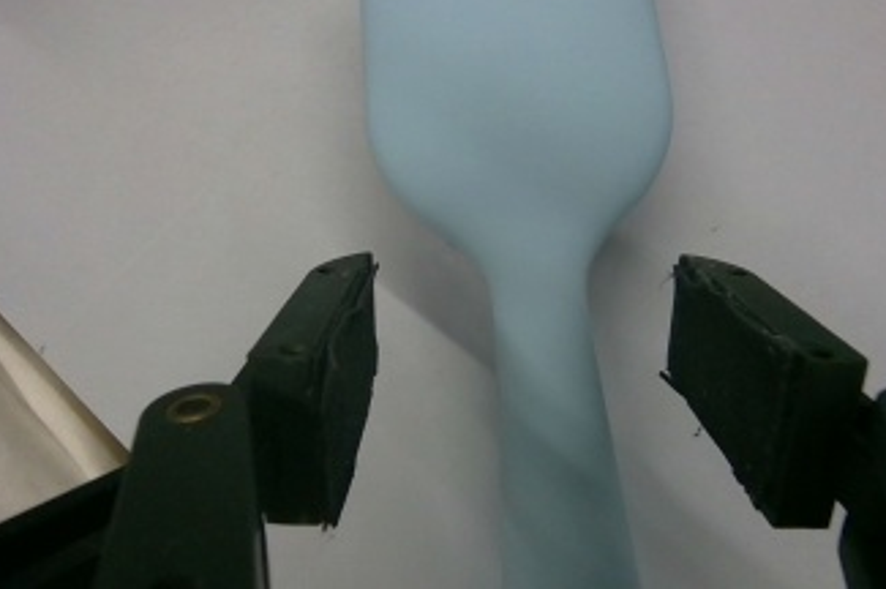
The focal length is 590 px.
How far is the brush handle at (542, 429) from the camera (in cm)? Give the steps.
Actual span ≈ 2.2 cm
Opposite edges: (500, 431), (608, 427)
Span in the image = √((608 − 500)² + (431 − 427)²) = 108 px
Depth = focal length × actual span / span in the image = 590 × 2.2 / 108 = 12.0 cm
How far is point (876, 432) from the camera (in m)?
0.07
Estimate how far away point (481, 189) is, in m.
0.13
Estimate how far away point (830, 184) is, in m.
0.16
